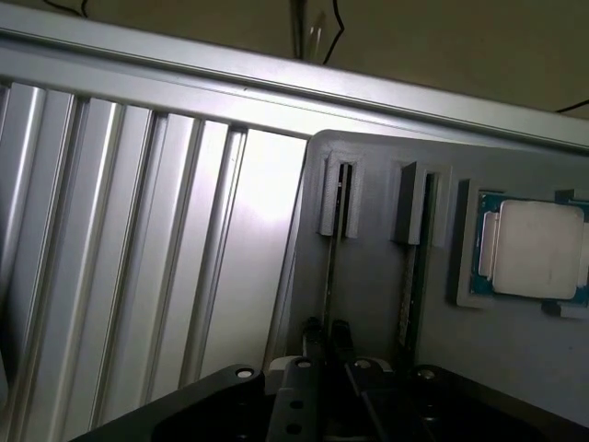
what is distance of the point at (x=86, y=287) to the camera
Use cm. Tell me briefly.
About 18.0 centimeters.
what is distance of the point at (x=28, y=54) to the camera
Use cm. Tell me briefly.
About 17.7 centimeters.
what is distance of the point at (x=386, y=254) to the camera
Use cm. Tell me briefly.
About 17.0 centimeters.
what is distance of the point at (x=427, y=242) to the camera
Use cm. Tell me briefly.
About 15.2 centimeters.
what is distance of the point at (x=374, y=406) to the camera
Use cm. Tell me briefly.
About 8.2 centimeters.
